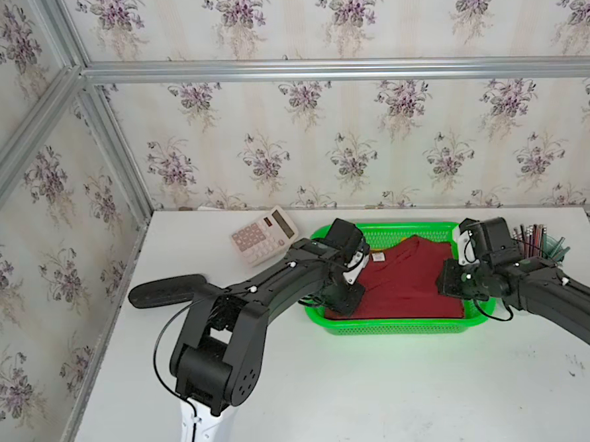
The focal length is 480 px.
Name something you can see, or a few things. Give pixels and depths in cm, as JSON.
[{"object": "black oval case", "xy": [161, 291], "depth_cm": 103.2}]
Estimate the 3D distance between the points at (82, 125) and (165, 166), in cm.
20.5
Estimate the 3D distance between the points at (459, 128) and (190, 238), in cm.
69.0
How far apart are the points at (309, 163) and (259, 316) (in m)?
0.674
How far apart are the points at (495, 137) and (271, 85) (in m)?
0.522
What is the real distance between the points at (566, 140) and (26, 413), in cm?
123.2
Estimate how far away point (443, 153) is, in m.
1.164
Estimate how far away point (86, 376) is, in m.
0.993
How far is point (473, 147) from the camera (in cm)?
115.5
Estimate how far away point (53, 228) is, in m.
0.921
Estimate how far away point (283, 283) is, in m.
0.653
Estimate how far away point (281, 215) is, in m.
1.170
